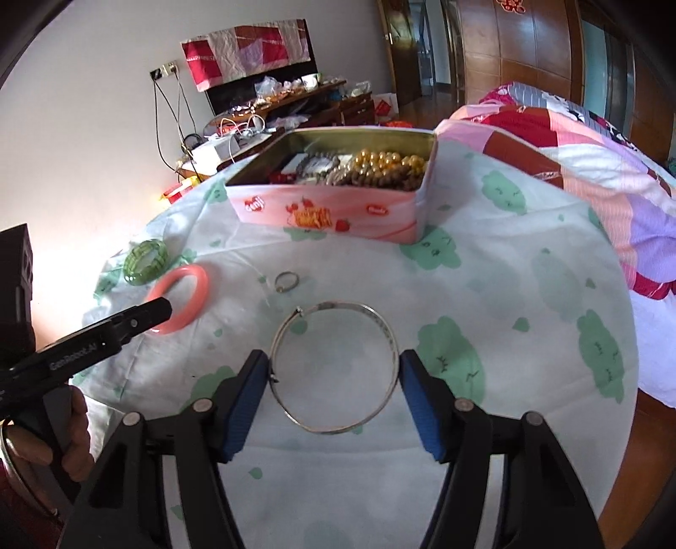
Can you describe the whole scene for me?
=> A table covered with a pale, leaf-patterned cloth holds a few pieces of jewellery and an open box with beads inside, while a black gripper reaches in from the front. Behind it are a bed with colourful bedding, a cluttered piece of furniture with a partly covered screen, and wooden doors. A hand is visible at the left edge, holding part of another black device.
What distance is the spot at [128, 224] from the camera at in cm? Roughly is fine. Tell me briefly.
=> The spot at [128, 224] is at a depth of 115 cm.
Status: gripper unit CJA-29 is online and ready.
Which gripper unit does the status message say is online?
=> The unit reported online is CJA-29.
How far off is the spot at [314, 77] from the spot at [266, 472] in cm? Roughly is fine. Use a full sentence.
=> The distance separating the spot at [266, 472] and the spot at [314, 77] is roughly 177 cm.
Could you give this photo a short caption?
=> A gripper holds a thin metal bangle above a table with a patterned cloth.
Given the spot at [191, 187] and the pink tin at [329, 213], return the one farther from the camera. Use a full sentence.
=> Seen from the camera, of the spot at [191, 187] and the pink tin at [329, 213] the further one is the spot at [191, 187].
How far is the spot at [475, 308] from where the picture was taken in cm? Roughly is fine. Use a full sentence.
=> In camera coordinates, the spot at [475, 308] has a depth of 15 cm.
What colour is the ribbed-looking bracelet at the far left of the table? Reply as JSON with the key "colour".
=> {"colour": "green"}
